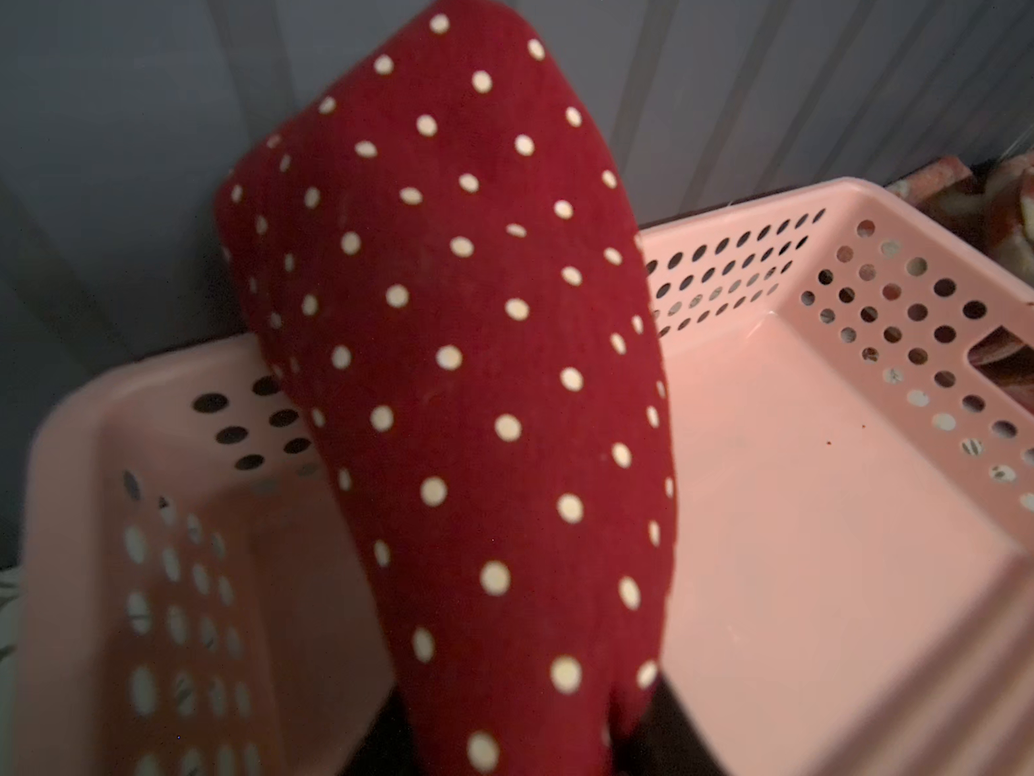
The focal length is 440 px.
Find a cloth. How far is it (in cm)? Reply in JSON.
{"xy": [425, 222], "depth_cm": 8.0}
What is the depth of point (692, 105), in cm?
17.1
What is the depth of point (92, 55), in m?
0.082
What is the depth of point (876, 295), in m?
0.236
